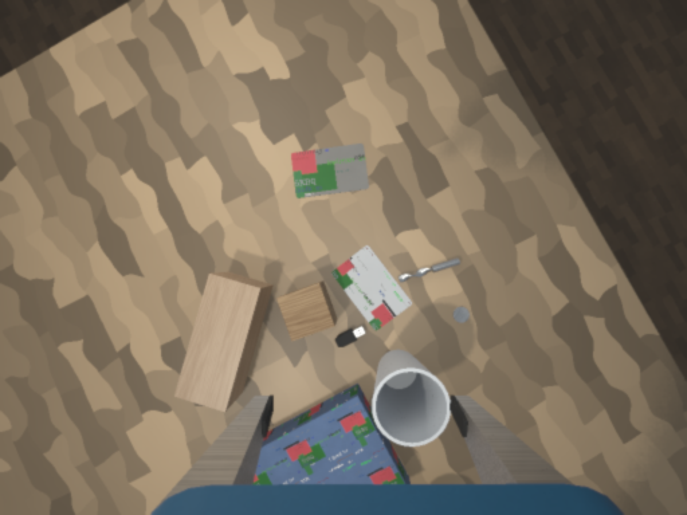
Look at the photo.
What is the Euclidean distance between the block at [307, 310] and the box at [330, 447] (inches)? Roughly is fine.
about 6 in

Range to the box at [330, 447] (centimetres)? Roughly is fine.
about 40 cm

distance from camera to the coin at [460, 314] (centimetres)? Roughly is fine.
about 43 cm

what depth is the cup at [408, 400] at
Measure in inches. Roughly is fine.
about 16 in

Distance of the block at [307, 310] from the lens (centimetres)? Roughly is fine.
about 40 cm

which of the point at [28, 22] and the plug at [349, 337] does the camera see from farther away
the point at [28, 22]

